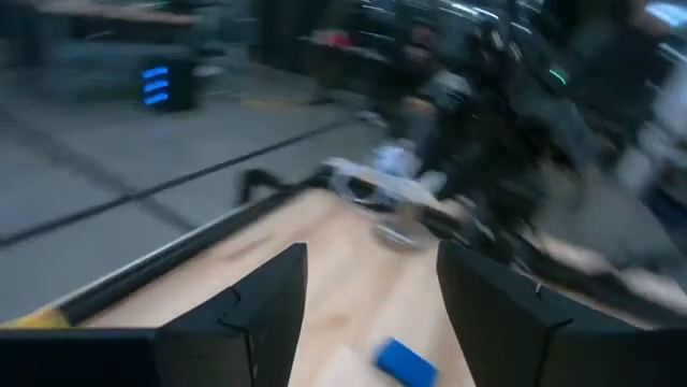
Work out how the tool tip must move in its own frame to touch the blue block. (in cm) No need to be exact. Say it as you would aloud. Five centimetres right, then twenty-four centimetres down, then nineteen centimetres forward
